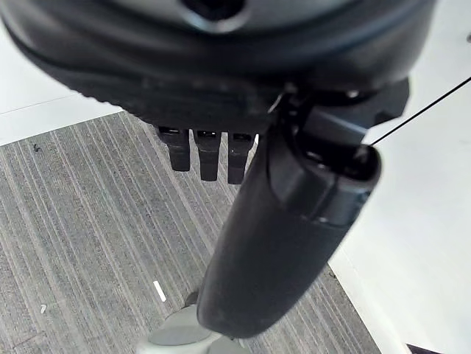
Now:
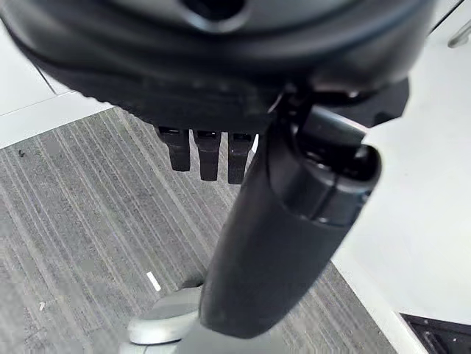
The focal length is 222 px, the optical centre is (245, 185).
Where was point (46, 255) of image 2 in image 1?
[52, 255]
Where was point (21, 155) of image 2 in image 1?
[36, 149]
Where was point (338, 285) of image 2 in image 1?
[344, 309]
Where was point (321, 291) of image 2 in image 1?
[327, 314]
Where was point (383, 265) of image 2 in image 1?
[396, 294]
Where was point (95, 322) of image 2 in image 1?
[96, 330]
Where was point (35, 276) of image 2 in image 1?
[39, 276]
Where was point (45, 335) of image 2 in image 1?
[44, 340]
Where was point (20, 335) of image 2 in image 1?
[18, 338]
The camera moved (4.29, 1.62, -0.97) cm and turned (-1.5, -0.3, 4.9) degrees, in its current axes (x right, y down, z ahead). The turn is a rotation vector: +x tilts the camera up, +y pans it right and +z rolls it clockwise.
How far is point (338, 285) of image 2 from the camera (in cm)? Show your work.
In image 1: (344, 309)
Lens distortion: small
With the camera's turn undone = (344, 309) rotated by (1.5, 0.3, -4.9) degrees = (354, 293)
Disparity in x = 354 - 338 = 16 px
Pixels from centre = 354 - 245 = 109 px
Depth = (focal length * move right - pixels from centre * move ahead) / disparity = (222 * 4.29 - 109 * (-0.97)) / 16 = (952.38 - (-105.73)) / 16 = 1058.11 / 16 = 66.1 cm
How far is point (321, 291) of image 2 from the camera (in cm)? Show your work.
In image 1: (327, 314)
Lens distortion: small
With the camera's turn undone = (327, 314) rotated by (1.5, 0.3, -4.9) degrees = (337, 299)
Disparity in x = 337 - 321 = 16 px
Pixels from centre = 337 - 245 = 92 px
Depth = (focal length * move right - pixels from centre * move ahead) / disparity = (222 * 4.29 - 92 * (-0.97)) / 16 = (952.38 - (-89.24)) / 16 = 1041.62 / 16 = 65.1 cm
